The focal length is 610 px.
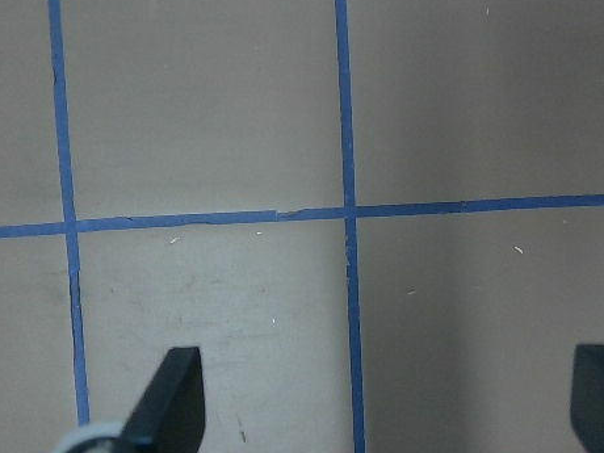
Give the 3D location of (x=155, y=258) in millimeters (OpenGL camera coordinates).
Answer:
(-126, -27, -540)

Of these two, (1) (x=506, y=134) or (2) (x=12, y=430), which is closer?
(1) (x=506, y=134)

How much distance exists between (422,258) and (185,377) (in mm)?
421

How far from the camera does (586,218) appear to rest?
52.6 cm

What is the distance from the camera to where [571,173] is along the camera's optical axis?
523mm

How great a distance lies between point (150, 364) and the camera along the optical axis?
549 mm

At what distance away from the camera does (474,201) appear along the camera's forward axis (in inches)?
20.76

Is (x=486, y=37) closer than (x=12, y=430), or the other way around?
(x=486, y=37)

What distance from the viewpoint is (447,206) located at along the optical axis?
0.528 meters

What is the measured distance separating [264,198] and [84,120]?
6.51 inches

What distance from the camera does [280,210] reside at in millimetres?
533

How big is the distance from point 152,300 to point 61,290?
79 mm

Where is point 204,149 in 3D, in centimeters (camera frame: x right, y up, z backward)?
(-8.3, 6.6, -53.0)

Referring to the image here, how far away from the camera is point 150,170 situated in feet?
1.748

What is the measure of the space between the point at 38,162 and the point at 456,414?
0.424 m

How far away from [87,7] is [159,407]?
483 millimetres

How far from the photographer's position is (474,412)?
54.5 centimetres

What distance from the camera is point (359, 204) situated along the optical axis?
1.740ft

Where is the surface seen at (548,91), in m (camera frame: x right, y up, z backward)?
(0.213, 0.117, -0.517)

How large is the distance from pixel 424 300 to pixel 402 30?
0.767 feet

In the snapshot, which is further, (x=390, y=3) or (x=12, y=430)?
(x=12, y=430)
